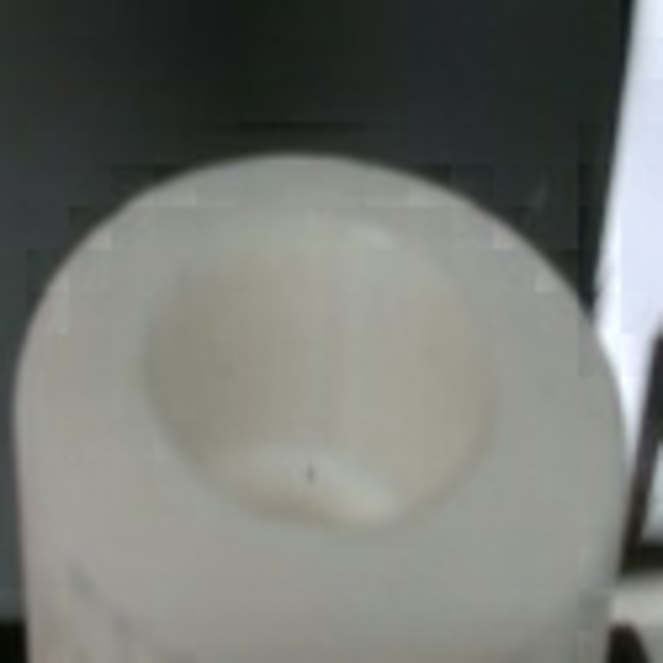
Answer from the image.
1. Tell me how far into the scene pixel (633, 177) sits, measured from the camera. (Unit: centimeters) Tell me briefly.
Close to 15.5cm.
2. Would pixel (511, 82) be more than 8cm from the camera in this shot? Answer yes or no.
Yes
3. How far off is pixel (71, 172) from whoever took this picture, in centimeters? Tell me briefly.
Estimated at 14.3cm.
